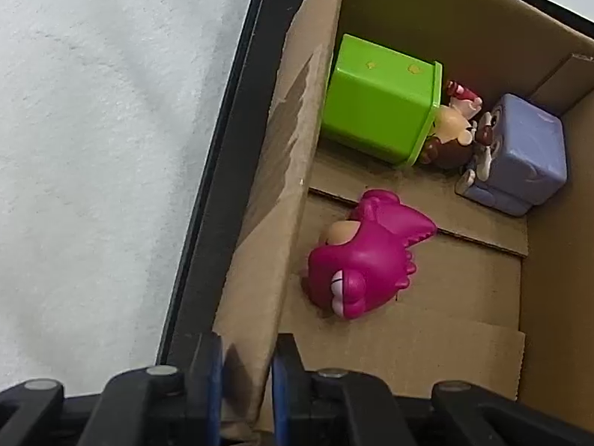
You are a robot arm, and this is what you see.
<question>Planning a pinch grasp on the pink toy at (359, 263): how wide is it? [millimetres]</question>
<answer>40</answer>
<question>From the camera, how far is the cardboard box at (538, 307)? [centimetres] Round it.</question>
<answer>24</answer>
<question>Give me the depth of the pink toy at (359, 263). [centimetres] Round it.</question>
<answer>21</answer>
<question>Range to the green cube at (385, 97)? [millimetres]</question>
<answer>233</answer>
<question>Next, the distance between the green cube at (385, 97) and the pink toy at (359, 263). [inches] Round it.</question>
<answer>3</answer>
